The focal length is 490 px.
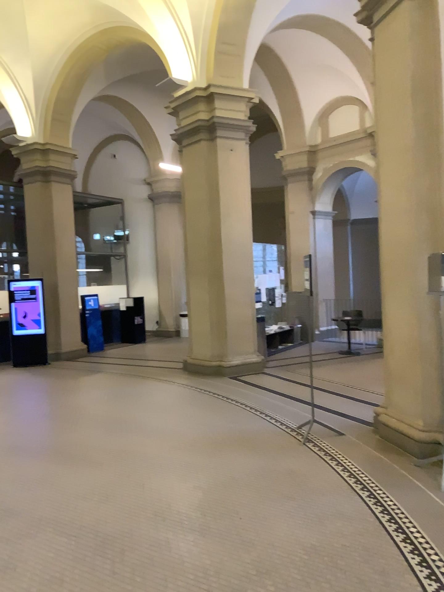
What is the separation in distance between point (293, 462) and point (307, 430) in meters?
0.81

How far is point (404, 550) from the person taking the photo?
111 inches

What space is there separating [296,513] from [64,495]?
5.71 ft

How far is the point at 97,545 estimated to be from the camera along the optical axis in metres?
3.01

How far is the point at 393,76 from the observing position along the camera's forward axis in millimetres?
4422

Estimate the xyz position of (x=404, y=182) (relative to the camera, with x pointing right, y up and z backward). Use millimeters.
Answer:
(1609, 936, -4312)

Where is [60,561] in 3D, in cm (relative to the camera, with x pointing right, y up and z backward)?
(-93, -158, -286)

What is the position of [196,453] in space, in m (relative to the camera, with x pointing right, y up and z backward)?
(-0.22, -1.49, -4.47)

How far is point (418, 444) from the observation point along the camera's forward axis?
167 inches

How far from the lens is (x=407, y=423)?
14.5 feet

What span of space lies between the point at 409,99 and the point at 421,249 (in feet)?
4.24

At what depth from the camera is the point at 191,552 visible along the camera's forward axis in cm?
290

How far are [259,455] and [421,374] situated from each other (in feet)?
5.17

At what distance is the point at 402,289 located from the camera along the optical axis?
14.5ft

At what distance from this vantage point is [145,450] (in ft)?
15.0

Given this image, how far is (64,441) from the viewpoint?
4.91 metres
